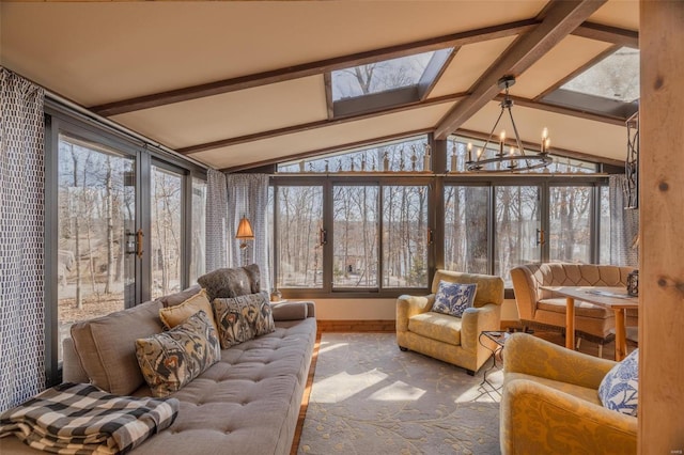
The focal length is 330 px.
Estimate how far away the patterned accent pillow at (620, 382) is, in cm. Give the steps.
Opposite edges: (636, 348), (634, 416)
True size ≈ 31.5 cm
Size in pixels = √((636 - 634)² + (416 - 348)²) = 68 px
Distance = focal length · true size / size in pixels = 330 · 31.5 / 68 = 152.9 cm
